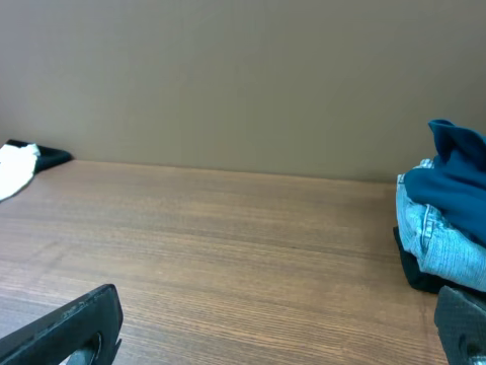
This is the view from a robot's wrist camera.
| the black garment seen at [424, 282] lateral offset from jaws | Right 6 inches |
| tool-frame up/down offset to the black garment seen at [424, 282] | Down 7 inches |
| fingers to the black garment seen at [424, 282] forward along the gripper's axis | 8 inches |
